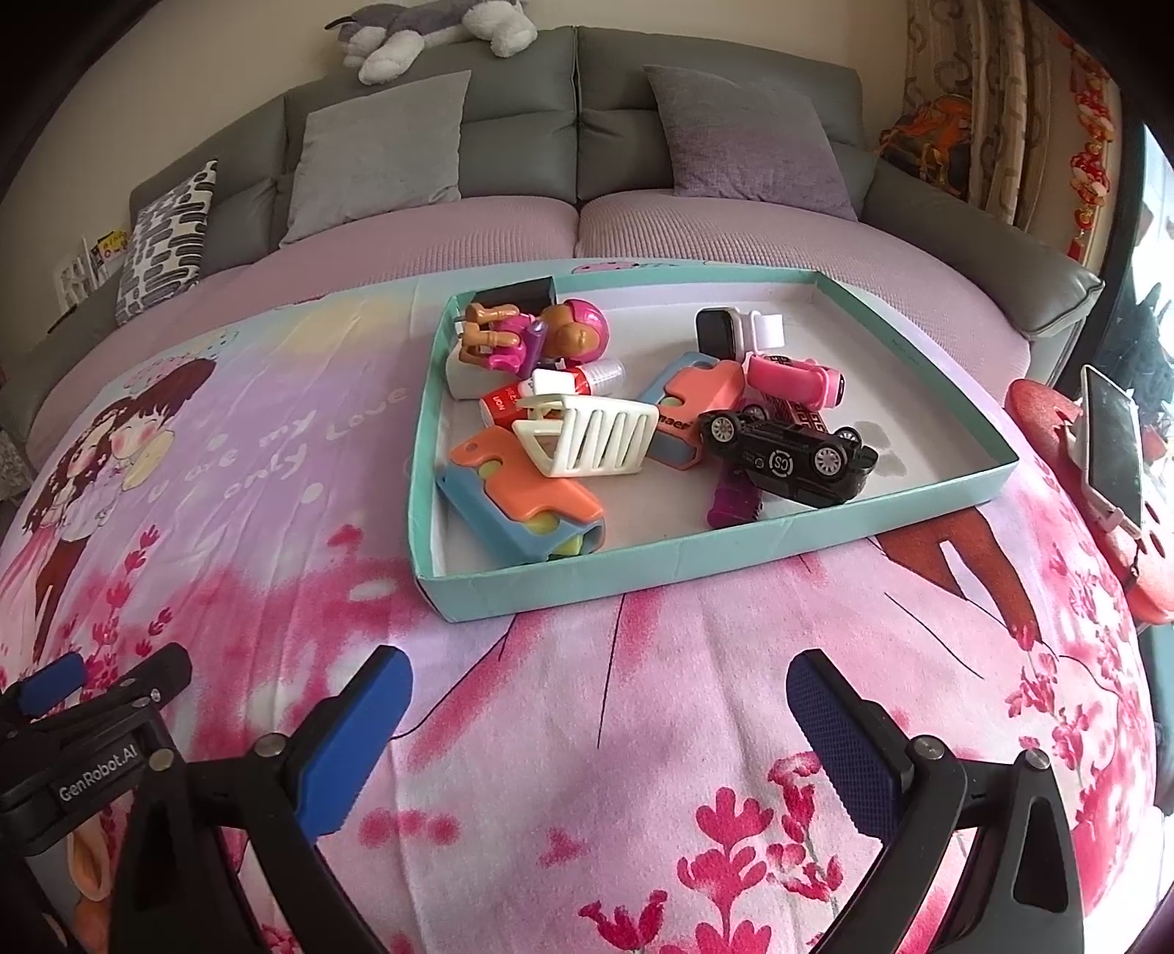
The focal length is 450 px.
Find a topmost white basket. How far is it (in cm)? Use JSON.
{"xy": [591, 441], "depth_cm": 16.7}
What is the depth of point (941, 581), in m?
0.152
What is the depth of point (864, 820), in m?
0.061
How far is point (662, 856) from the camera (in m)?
0.101
